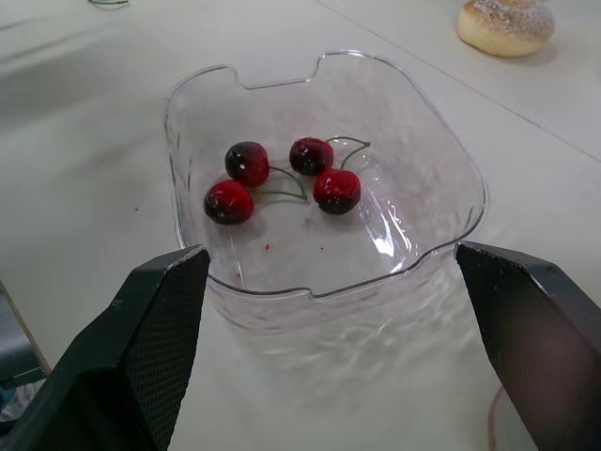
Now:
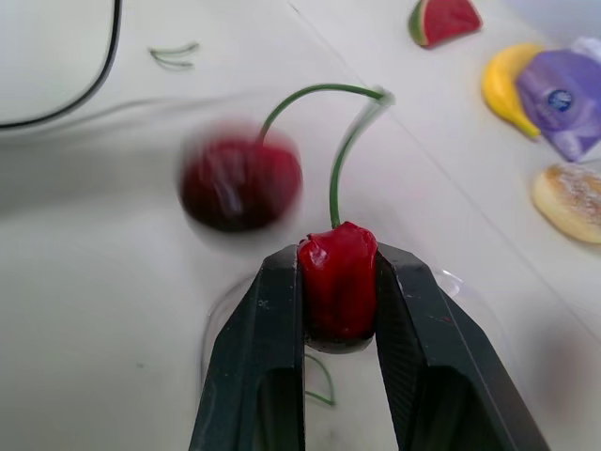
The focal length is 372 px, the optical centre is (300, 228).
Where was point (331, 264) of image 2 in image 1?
moved
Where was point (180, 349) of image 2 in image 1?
[164, 194]
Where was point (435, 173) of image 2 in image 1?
[363, 34]
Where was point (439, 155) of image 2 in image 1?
[364, 21]
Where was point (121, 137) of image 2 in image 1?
[77, 66]
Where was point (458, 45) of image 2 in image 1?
out of view
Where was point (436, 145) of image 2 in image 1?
[360, 14]
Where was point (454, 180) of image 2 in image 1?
[382, 36]
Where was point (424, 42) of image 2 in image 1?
out of view
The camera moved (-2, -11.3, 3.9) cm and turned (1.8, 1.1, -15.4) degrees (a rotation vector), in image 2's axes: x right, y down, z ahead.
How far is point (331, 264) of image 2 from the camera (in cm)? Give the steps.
Same point in image 1: it moved, so can't triangulate
Estimated depth ~ 8.0 cm
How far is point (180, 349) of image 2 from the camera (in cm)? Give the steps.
Same point in image 1: (164, 194)
Lens distortion: small
Corrected for the turn = (164, 194) rotated by (-1.8, -1.1, 15.4) degrees = (169, 170)
Disparity in y = 170 - 349 = -179 px
Pixels from centre = 170 - 228 = -58 px
Depth = (focal length * move down - pixels from centre * move ahead) / disparity = (372 * (-11.3) - (-58) * 3.9) / (-179) = (-4203.6 - (-226.2)) / (-179) = -3977.4 / (-179) = 22.2 cm
